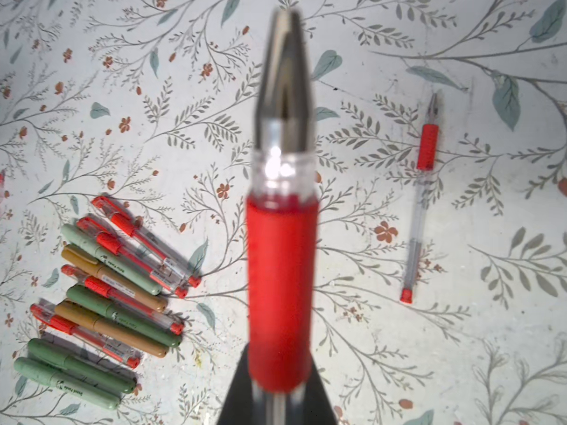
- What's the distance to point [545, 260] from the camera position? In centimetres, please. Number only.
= 19.3
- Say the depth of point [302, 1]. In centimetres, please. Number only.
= 26.2
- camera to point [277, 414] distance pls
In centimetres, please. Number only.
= 7.1
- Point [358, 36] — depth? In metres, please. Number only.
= 0.242
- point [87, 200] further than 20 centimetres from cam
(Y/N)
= Y
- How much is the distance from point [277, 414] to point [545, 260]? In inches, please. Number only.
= 7.9
